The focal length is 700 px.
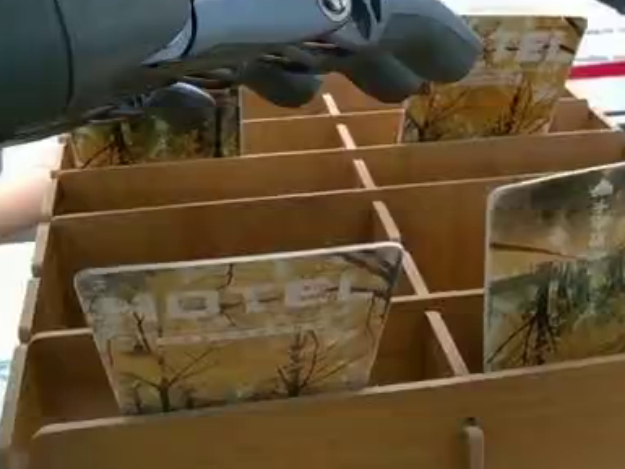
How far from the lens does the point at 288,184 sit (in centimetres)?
22.6

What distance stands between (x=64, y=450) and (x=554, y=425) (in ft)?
0.347

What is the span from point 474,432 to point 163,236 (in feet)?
0.340

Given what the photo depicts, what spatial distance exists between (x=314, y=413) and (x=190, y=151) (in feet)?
0.359

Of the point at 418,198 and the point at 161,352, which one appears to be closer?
the point at 161,352

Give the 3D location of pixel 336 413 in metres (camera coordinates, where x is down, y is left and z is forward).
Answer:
(0.038, -0.005, 0.146)

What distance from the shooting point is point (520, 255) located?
157 mm

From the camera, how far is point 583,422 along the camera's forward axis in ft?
0.509

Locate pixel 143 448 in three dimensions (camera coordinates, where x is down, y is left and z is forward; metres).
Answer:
(0.044, 0.035, 0.141)

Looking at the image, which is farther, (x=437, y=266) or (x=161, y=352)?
(x=437, y=266)

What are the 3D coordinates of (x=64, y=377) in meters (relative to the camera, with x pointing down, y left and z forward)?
(0.034, 0.059, 0.162)

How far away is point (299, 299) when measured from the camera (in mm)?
120

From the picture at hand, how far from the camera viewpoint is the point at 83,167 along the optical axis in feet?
0.724

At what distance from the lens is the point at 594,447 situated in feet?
0.514

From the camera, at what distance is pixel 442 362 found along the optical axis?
0.162 m

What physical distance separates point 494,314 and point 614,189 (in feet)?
0.125

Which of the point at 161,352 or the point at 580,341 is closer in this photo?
the point at 161,352

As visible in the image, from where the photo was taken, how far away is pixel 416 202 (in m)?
0.213

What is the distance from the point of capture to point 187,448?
0.467 feet

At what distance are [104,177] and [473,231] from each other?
0.380 feet

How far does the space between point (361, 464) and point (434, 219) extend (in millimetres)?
90
